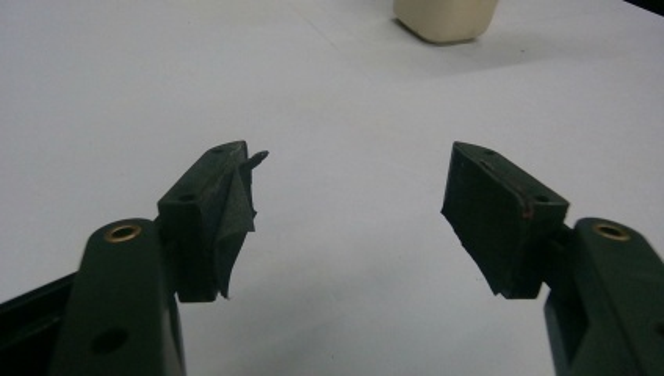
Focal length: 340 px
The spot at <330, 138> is 0.0 centimeters above the table.
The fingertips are 6.1 centimeters off the table.
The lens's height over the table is 13.5 centimeters.
